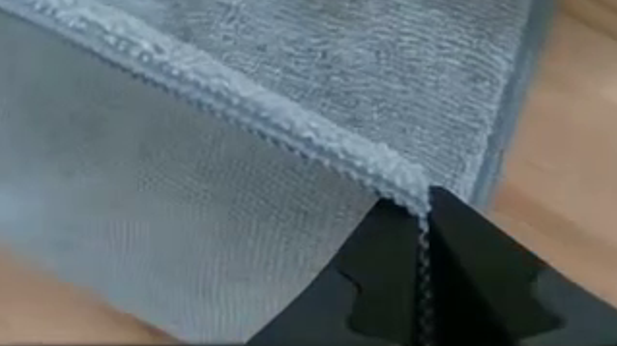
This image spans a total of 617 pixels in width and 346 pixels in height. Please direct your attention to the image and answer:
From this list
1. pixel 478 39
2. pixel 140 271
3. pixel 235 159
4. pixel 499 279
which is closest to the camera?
pixel 499 279

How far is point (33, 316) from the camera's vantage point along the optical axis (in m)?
0.244

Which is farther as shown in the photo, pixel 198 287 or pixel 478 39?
pixel 198 287

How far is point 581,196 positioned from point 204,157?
4.52 inches

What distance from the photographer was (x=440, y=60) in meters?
0.177

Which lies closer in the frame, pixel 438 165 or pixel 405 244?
pixel 405 244

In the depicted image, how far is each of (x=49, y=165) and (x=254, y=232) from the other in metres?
0.078

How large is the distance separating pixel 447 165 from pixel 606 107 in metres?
0.048

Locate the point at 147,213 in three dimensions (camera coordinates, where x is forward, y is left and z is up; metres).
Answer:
(0.216, 0.053, -0.013)

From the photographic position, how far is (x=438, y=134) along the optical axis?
181mm

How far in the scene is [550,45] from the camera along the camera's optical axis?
0.171 metres

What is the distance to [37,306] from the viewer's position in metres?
0.242

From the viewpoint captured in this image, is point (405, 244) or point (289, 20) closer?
point (405, 244)

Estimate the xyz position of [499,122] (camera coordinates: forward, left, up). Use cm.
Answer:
(17.8, -5.6, 1.5)

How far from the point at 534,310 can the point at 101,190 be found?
181 millimetres

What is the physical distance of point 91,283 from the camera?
231 mm

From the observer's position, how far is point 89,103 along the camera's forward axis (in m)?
0.212

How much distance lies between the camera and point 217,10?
0.193 metres

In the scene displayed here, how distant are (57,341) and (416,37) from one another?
170 mm

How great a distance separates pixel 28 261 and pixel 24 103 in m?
0.059

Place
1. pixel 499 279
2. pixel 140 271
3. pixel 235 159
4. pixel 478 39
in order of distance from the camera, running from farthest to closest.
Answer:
pixel 140 271 → pixel 235 159 → pixel 478 39 → pixel 499 279

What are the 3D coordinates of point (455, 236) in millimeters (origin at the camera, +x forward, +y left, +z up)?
(84, -20, -8)

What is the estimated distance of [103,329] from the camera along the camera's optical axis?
0.236 m
